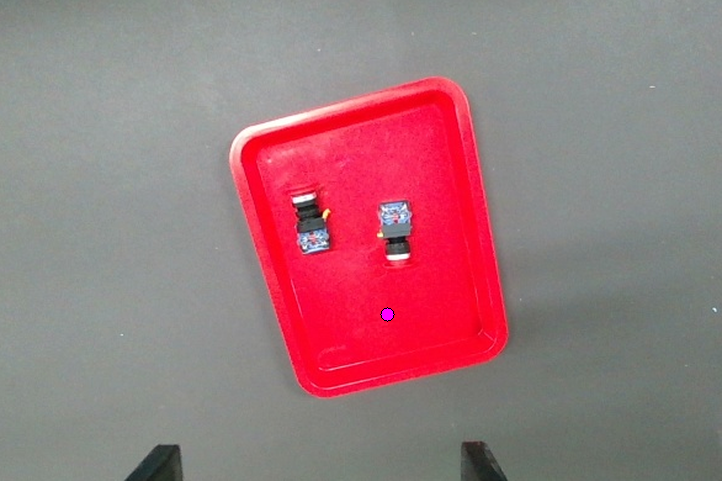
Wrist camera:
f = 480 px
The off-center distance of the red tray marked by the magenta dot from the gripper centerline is 2.0 in right.
